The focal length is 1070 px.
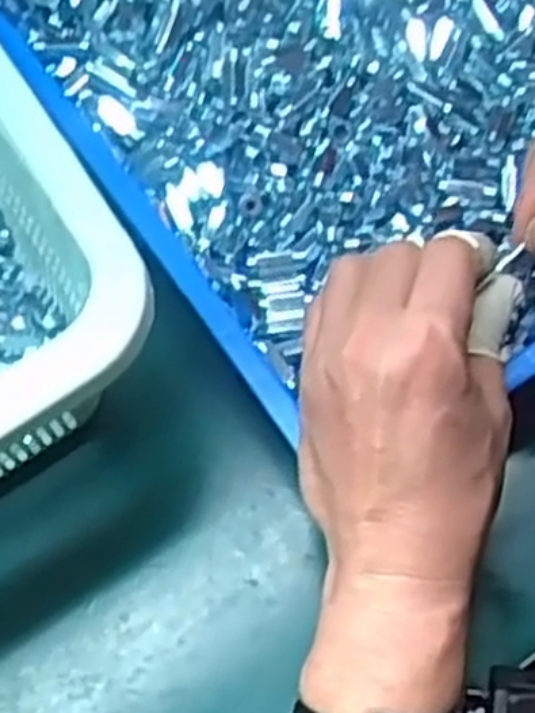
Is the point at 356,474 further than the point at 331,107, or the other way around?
the point at 331,107

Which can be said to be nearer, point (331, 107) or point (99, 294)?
point (99, 294)

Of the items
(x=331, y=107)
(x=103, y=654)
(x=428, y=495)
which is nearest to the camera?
(x=428, y=495)

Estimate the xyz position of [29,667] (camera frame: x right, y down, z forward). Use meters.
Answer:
(-0.099, 0.130, 0.454)

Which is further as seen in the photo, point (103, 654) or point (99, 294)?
point (103, 654)

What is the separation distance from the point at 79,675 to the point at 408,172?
0.270 meters

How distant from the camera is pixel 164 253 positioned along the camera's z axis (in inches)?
19.00

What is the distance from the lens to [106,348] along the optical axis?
1.243 feet

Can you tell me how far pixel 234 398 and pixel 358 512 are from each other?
11.0 cm

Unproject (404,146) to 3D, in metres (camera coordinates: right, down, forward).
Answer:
(0.066, -0.101, 0.511)

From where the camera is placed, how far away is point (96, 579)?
46.4 cm

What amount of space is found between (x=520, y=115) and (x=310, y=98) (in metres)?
0.107

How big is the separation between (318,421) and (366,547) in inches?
1.97

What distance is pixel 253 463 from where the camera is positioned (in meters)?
0.477

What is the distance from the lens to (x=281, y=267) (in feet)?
1.659

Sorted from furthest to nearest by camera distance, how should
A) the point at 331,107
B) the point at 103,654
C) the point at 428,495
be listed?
the point at 331,107
the point at 103,654
the point at 428,495

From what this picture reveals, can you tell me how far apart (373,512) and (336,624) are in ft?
0.139

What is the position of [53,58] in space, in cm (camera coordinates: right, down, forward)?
(-10.5, -14.7, 53.7)

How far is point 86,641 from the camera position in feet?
1.508

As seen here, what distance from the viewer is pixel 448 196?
49.5 centimetres

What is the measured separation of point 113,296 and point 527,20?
0.294 m

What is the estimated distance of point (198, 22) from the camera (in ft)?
1.746

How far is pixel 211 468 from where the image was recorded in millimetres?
476
